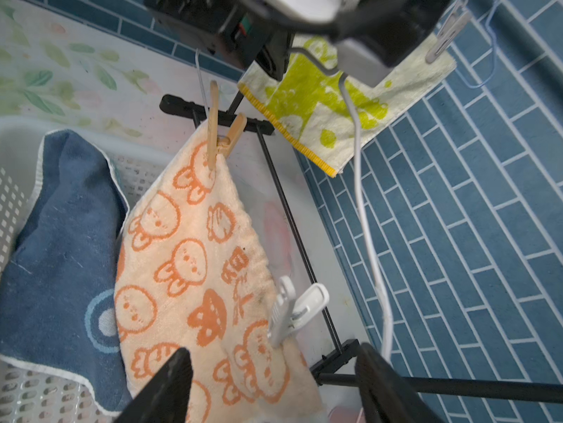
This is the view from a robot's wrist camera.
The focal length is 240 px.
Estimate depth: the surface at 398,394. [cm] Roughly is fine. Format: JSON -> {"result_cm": 7}
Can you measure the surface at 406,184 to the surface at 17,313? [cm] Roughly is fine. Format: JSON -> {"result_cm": 69}
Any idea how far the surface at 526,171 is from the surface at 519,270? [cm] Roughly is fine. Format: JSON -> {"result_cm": 17}
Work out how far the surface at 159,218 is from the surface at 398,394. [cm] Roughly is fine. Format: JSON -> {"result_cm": 26}
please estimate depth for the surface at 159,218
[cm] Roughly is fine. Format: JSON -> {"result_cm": 26}
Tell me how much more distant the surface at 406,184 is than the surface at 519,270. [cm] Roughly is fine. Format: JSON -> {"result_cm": 13}
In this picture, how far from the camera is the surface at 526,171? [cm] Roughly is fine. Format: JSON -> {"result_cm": 45}
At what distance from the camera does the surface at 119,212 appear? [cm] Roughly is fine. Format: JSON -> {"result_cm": 29}
